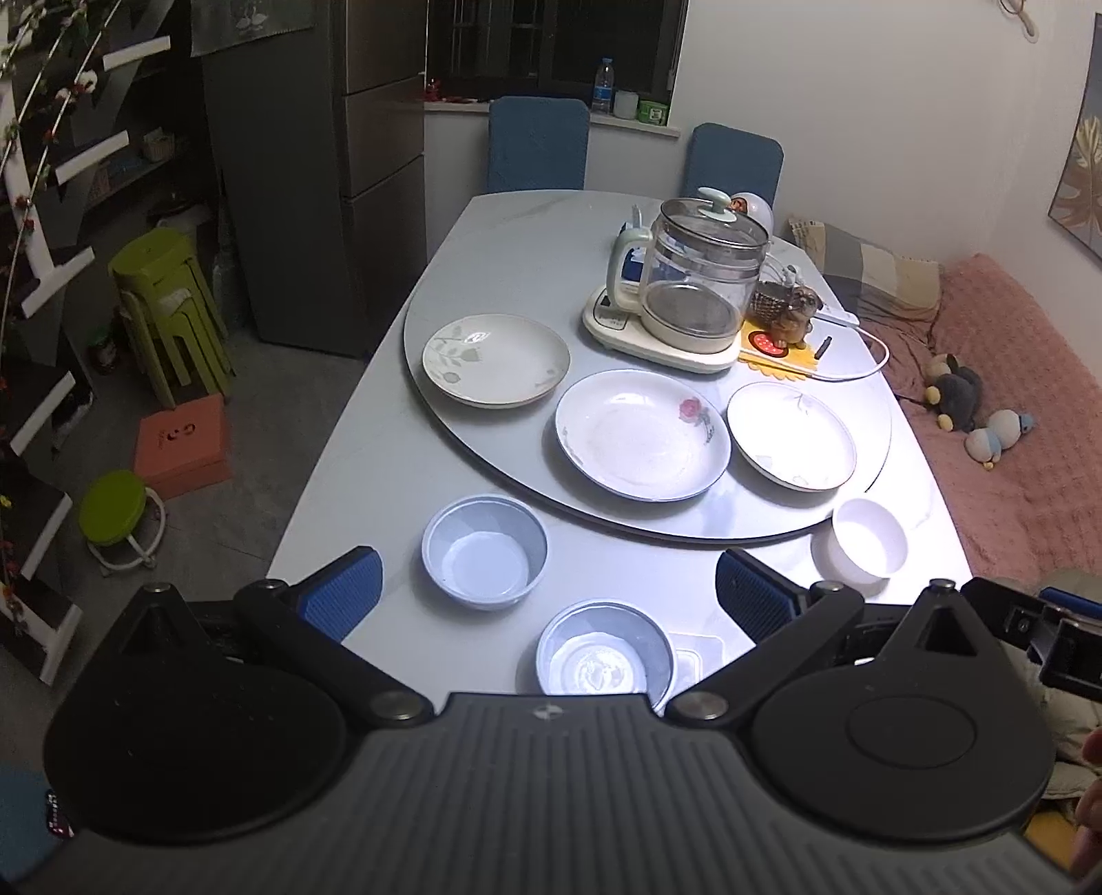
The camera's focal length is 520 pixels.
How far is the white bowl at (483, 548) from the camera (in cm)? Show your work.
Real size ≈ 12.0 cm
Edge pixels: (441, 587), (532, 512)
Size in the image = √((532 − 441)² + (587 − 512)²) = 118 px
Depth = focal length × real size ÷ size in the image = 520 × 12.0 ÷ 118 = 52.9 cm
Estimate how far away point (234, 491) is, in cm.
143.8
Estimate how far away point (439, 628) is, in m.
0.461
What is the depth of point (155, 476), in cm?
129.2
